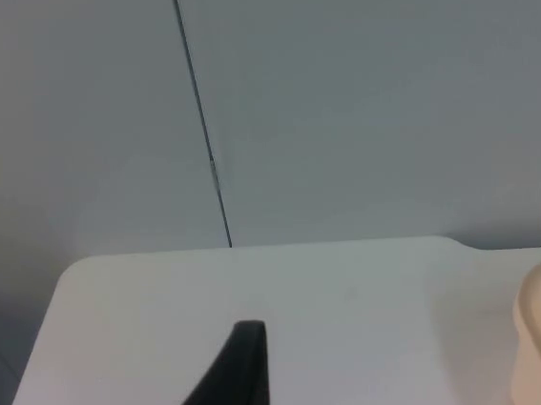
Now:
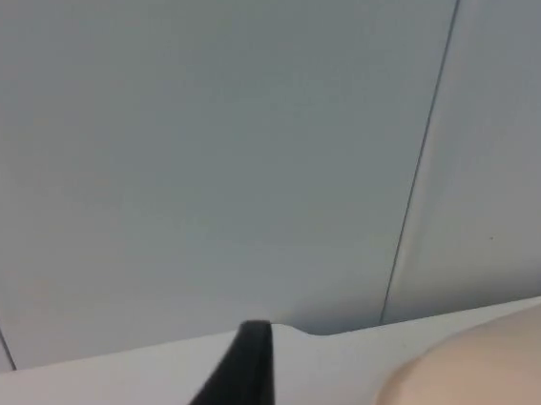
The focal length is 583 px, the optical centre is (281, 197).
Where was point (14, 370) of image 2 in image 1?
[230, 246]
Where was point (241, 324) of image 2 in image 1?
[408, 234]
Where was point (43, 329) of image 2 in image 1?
[254, 215]
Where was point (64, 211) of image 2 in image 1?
[279, 119]
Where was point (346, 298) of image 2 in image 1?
[507, 222]
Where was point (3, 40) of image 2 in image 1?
out of view
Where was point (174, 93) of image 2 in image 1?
[371, 24]
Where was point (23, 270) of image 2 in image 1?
[245, 164]
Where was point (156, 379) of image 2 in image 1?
[335, 266]
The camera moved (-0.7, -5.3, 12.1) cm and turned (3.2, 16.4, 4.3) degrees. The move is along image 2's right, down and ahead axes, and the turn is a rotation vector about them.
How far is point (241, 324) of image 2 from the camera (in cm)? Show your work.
Match in image 1: (408, 234)
Lens distortion: small
Without the rotation = (408, 234) rotated by (-3.2, -16.4, -4.3) degrees = (243, 263)
Parallax in y = 263 - 324 = -61 px
Pixels from centre = 263 - 197 = 66 px
Depth = (focal length · move down - pixels from centre · move ahead) / parallax = (583 · (-5.3) - 66 · 12.1) / (-61) = (-3089.9 - 798.6) / (-61) = -3888.5 / (-61) = 63.7 cm
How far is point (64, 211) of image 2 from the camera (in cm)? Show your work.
Match in image 1: (279, 119)
Lens distortion: small
Without the rotation = (279, 119) rotated by (-3.2, -16.4, -4.3) degrees = (103, 156)
Parallax in y = 156 - 211 = -55 px
Pixels from centre = 156 - 197 = -41 px
Depth = (focal length · move down - pixels from centre · move ahead) / parallax = (583 · (-5.3) - (-41) · 12.1) / (-55) = (-3089.9 - (-496.1)) / (-55) = -2593.8 / (-55) = 47.2 cm
